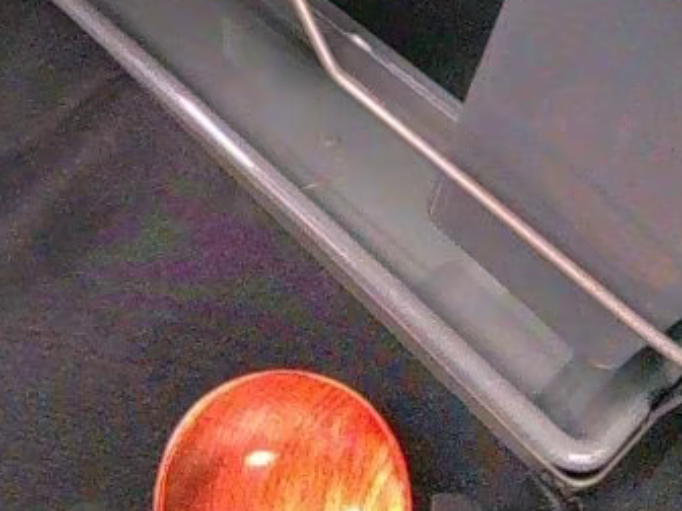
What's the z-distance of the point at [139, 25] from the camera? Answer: 26.3 centimetres
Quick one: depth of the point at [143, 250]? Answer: 23.6 centimetres
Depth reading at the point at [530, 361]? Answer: 21.8 centimetres
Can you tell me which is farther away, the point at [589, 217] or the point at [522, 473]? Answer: the point at [522, 473]
